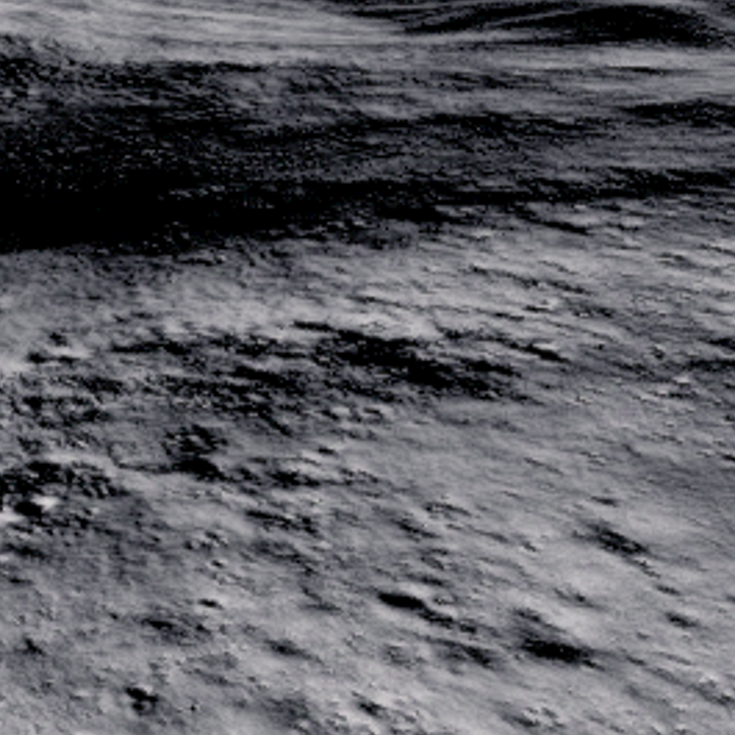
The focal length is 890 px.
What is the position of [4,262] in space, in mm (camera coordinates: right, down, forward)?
(-16434, -4693, 39387)

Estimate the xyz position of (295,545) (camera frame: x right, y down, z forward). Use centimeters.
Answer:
(-122, 295, 1449)

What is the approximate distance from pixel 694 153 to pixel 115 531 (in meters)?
36.4

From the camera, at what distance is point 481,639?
11769 mm

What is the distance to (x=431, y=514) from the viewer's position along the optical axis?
15193mm

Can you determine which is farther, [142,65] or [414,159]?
[142,65]

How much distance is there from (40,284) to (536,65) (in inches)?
2024

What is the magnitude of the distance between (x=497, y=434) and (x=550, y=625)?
21.4 ft

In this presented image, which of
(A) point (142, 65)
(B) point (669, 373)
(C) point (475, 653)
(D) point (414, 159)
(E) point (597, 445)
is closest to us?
(C) point (475, 653)

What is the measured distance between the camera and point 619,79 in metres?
65.2

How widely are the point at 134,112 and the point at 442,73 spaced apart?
2439 centimetres

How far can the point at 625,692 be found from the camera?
34.9ft

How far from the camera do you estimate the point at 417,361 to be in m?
22.6

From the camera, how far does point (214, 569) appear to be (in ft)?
45.6

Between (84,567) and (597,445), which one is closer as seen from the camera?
(84,567)

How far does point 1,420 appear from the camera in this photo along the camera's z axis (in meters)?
21.8

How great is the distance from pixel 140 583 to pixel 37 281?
25.5m

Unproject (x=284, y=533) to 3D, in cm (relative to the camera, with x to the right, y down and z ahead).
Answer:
(-144, 284, 1488)

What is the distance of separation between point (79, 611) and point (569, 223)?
1021 inches

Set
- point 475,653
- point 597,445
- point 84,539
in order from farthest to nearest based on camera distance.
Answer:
point 597,445, point 84,539, point 475,653

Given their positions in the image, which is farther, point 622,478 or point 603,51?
point 603,51

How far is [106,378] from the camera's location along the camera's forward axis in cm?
2402

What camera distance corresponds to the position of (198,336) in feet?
87.5
